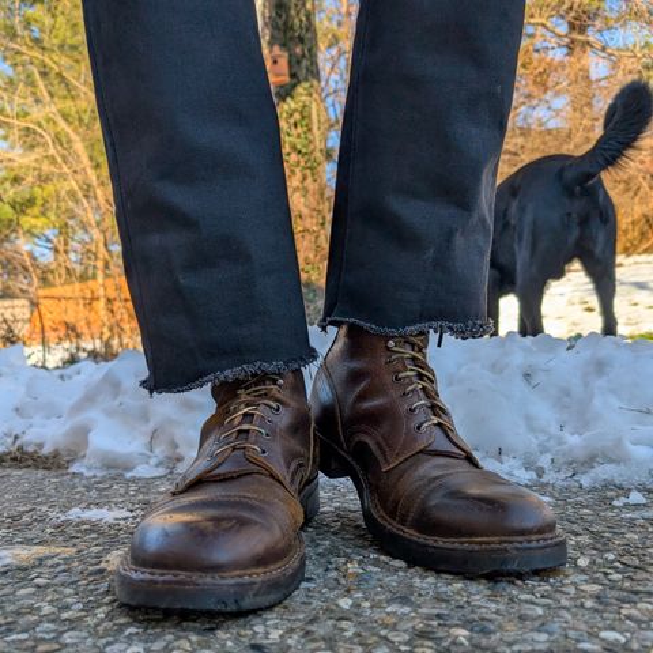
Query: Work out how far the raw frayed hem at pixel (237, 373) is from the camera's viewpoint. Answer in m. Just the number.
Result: 0.770
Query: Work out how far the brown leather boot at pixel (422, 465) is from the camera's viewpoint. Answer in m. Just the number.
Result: 0.780
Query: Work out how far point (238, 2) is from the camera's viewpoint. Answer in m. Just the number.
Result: 0.761
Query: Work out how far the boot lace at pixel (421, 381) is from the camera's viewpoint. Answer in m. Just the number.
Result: 0.823
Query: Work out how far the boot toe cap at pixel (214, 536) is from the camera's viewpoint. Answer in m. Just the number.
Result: 0.683
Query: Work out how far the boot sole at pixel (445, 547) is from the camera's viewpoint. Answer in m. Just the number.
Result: 0.740
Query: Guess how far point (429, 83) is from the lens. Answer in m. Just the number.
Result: 0.784
